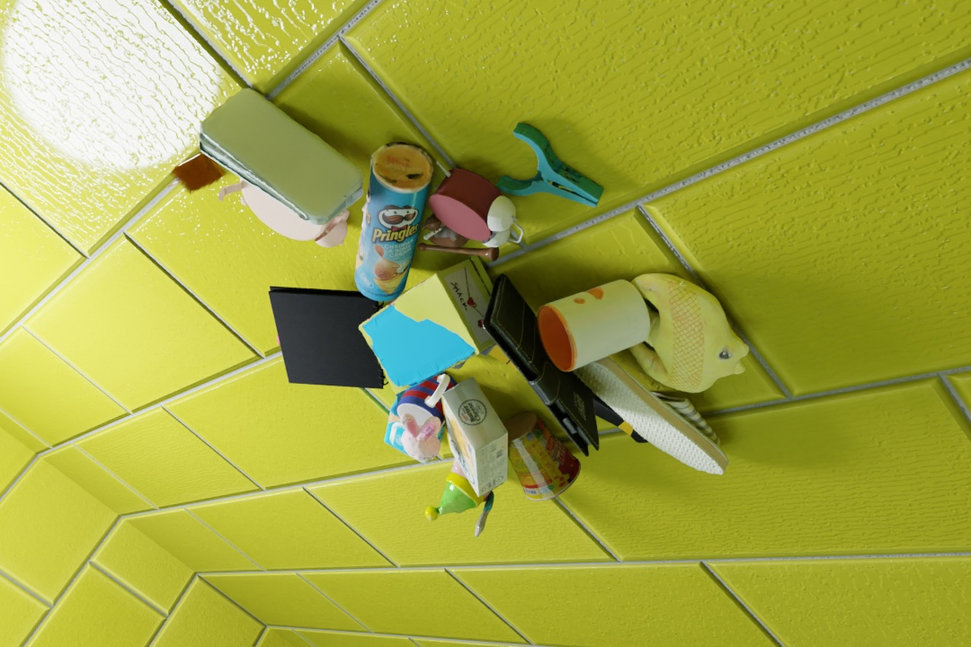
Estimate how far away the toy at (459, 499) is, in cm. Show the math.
Edge pixels: (460, 466), (428, 519)
Actual size ≈ 10.6 cm
Size in the image = √((460 - 428)² + (519 - 466)²) = 62 px
Focal length ≈ 820 px
Distance from the camera = focal length × actual size / size in the image = 820 × 10.6 / 62 = 140.2 cm
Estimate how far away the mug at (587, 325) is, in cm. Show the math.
Edge pixels: (542, 344), (646, 303)
Actual size ≈ 13.1 cm
Size in the image = √((646 - 542)² + (344 - 303)²) = 112 px
Distance from the camera = focal length × actual size / size in the image = 820 × 13.1 / 112 = 95.9 cm
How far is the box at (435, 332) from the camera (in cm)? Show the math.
Edge pixels: (369, 346), (492, 284)
Actual size ≈ 18.8 cm
Size in the image = √((492 - 369)² + (346 - 284)²) = 138 px
Distance from the camera = focal length × actual size / size in the image = 820 × 18.8 / 138 = 111.7 cm
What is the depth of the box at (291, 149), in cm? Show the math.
Edge pixels: (214, 109), (349, 207)
Actual size ≈ 20.2 cm
Size in the image = √((349 - 214)² + (207 - 109)²) = 167 px
Distance from the camera = focal length × actual size / size in the image = 820 × 20.2 / 167 = 99.2 cm
